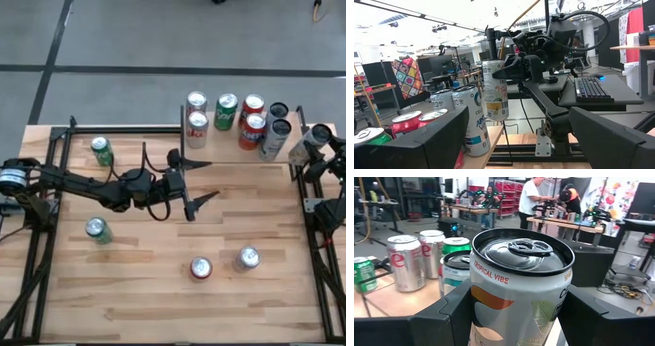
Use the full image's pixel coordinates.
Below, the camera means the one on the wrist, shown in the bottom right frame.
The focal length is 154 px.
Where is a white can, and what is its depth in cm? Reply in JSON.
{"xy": [518, 289], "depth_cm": 6.5}
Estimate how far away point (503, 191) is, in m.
5.523
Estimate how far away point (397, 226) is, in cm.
391.6
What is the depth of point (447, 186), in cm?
386.6
